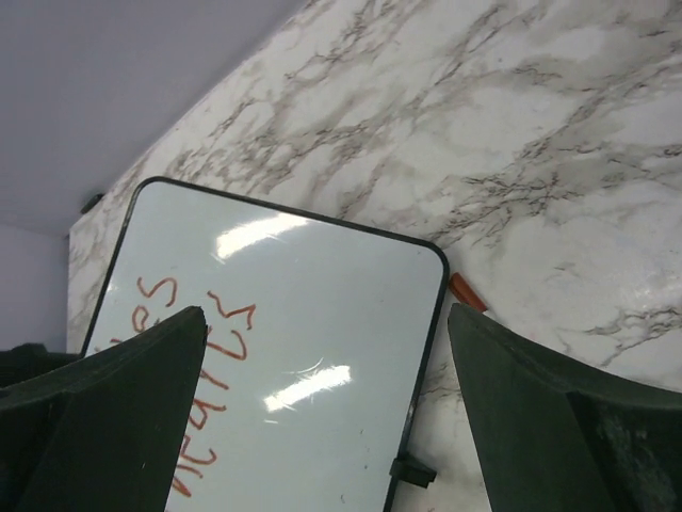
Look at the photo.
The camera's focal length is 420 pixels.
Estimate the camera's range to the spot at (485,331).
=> Estimated at 11.4 centimeters.
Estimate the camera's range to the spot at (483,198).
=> Estimated at 36.0 centimeters.
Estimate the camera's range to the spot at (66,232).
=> Estimated at 93.0 centimeters.
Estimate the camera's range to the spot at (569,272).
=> Estimated at 31.0 centimeters.
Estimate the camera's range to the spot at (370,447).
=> Estimated at 33.8 centimeters.
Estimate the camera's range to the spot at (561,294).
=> Estimated at 31.1 centimeters.
